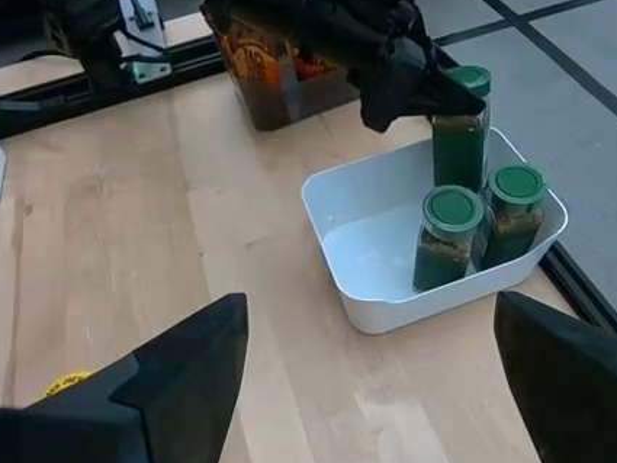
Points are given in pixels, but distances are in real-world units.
d(the spot at pixel (9, 174), the spot at pixel (484, 115)) = 0.572 m
farther from viewpoint the spot at pixel (484, 115) vs the spot at pixel (273, 328) = the spot at pixel (273, 328)
nearest pick (the spot at pixel (466, 177), the spot at pixel (182, 452)) = the spot at pixel (182, 452)
proximity winner the spot at pixel (455, 144) vs the spot at pixel (9, 174) = the spot at pixel (455, 144)
depth reading for the spot at pixel (389, 351) = 0.403 m
